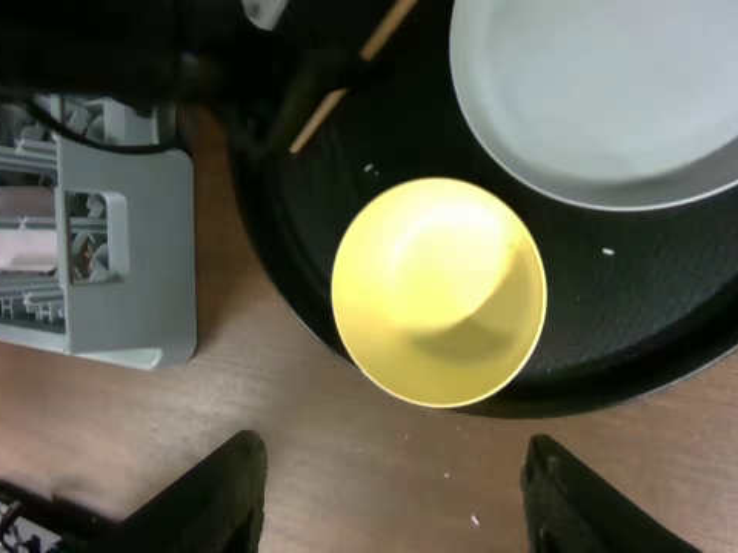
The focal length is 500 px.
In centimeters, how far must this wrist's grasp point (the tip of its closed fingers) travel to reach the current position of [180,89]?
18.2

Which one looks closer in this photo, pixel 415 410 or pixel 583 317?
pixel 583 317

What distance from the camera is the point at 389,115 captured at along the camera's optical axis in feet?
1.047

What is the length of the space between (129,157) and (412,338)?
241 mm

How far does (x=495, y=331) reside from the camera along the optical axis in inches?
10.84

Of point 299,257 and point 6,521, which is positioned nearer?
point 299,257

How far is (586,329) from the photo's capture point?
0.888 feet

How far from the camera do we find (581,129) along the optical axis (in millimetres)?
262

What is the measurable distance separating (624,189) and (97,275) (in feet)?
1.115

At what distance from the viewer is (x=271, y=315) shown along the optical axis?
0.379 m

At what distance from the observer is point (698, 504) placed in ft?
0.822

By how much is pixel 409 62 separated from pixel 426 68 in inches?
0.51

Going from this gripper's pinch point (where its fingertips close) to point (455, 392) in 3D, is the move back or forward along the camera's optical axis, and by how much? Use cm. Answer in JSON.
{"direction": "forward", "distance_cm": 16.7}

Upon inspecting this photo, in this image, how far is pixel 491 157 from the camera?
0.950ft

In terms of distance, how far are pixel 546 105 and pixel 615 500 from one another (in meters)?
0.248

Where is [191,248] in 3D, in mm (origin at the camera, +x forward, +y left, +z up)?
(410, 143, 23)

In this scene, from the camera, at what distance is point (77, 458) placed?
0.511 meters

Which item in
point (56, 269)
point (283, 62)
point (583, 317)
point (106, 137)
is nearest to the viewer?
point (283, 62)

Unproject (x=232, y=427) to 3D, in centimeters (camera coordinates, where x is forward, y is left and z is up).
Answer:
(40.5, 10.9, -12.2)

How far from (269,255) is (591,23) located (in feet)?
0.796

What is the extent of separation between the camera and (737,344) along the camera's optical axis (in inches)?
8.87

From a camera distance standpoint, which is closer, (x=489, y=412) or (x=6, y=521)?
(x=489, y=412)

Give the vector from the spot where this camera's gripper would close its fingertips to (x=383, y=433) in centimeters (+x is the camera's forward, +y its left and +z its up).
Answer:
(24.4, -0.6, -7.3)

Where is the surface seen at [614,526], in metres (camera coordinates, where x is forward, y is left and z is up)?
(0.059, -0.030, -0.030)

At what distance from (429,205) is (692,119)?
5.40 inches

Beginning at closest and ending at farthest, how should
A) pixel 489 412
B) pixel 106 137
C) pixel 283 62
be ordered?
1. pixel 283 62
2. pixel 489 412
3. pixel 106 137

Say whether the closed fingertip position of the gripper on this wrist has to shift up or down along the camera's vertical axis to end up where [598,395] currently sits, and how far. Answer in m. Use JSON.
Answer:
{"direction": "down", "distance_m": 0.030}
